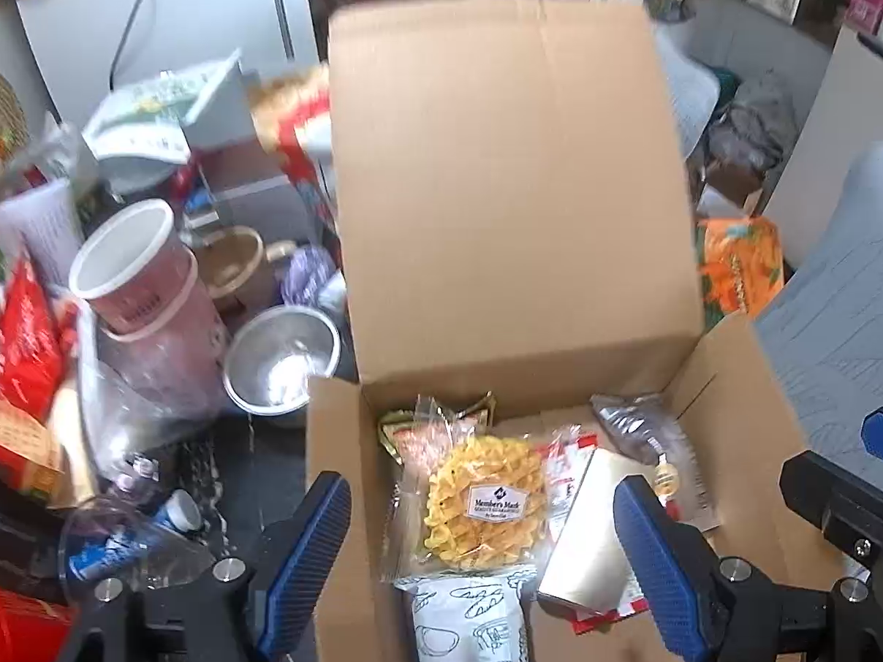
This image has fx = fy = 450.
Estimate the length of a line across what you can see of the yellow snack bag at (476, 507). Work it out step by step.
True size: about 9.9 cm
Edge pixels: (396, 487), (546, 525)
Size in the image = sqrt((546 - 396)^2 + (525 - 487)^2) = 155 px
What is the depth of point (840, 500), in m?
0.084
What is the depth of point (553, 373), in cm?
29.2
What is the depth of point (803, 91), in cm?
116.4
